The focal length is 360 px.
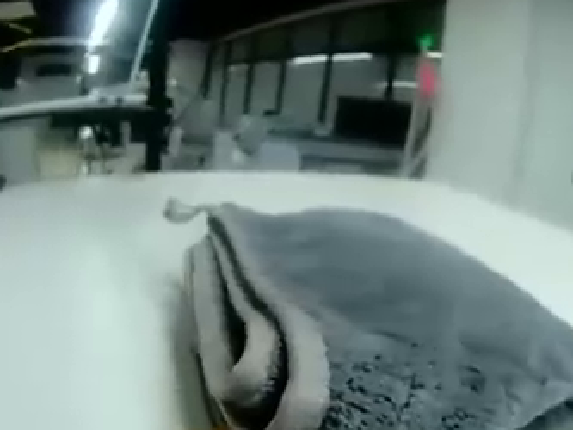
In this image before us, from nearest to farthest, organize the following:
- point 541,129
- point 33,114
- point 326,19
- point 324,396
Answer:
point 324,396 < point 33,114 < point 541,129 < point 326,19

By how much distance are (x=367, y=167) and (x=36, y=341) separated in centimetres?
264.8

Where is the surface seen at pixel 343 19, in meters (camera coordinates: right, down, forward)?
(0.704, -2.437, 4.028)

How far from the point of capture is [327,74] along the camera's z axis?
4319mm

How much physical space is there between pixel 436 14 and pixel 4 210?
12.780ft

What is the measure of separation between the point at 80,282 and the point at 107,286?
2.3 cm

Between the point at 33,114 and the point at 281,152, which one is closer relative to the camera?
the point at 33,114

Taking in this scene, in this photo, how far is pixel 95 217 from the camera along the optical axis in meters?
0.377

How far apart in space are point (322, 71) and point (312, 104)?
1.481 feet

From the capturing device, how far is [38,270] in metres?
0.237

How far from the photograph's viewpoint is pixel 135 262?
0.279 m

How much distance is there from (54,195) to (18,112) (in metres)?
0.144

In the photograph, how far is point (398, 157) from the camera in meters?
2.775

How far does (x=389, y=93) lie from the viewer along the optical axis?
372.8 cm

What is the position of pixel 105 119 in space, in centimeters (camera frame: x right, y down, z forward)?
(-28.9, -16.2, 52.8)

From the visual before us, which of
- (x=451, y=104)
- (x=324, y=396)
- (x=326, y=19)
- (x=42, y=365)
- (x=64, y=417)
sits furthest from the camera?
(x=326, y=19)

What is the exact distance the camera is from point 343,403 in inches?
3.01

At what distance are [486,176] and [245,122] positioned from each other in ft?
5.788

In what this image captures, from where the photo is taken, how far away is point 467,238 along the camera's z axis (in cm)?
47.6

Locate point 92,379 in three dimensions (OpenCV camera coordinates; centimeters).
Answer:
(-9.5, 7.8, 14.6)

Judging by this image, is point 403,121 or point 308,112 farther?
point 308,112

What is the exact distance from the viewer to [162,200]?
474 millimetres

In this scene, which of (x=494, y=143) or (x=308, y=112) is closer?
(x=494, y=143)
